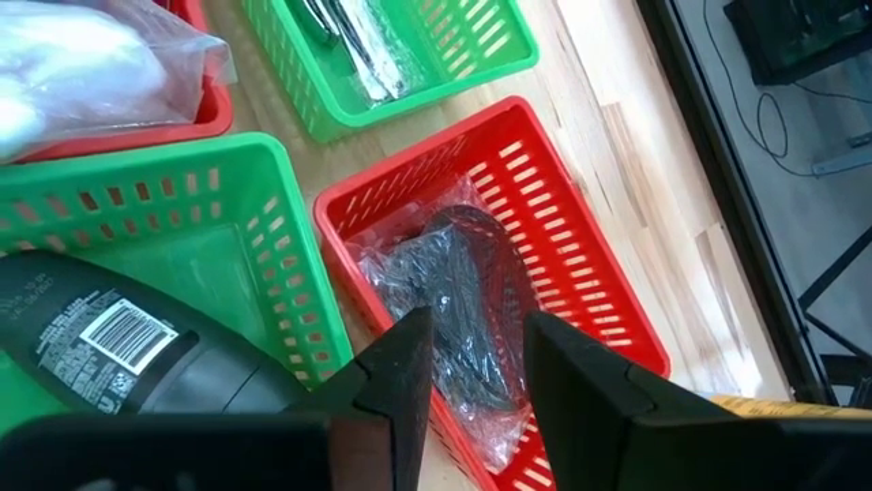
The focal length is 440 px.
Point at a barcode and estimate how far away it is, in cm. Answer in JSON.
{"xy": [126, 333], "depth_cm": 13.3}
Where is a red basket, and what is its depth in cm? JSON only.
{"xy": [495, 149], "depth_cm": 21.5}
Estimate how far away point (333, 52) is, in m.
0.216
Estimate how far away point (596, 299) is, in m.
0.222
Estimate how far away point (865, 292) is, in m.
2.382
